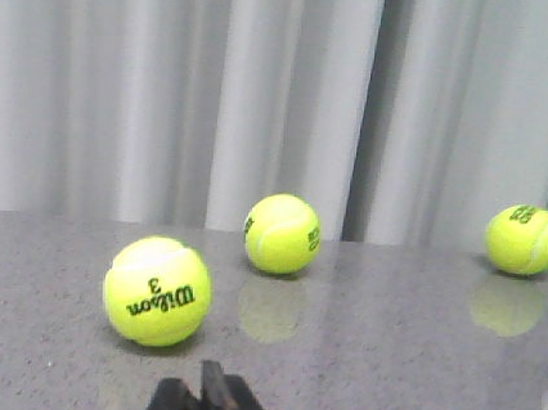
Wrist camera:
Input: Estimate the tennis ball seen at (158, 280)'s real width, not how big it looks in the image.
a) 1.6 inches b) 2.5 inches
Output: b)
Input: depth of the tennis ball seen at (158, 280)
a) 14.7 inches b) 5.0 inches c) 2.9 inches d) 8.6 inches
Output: a)
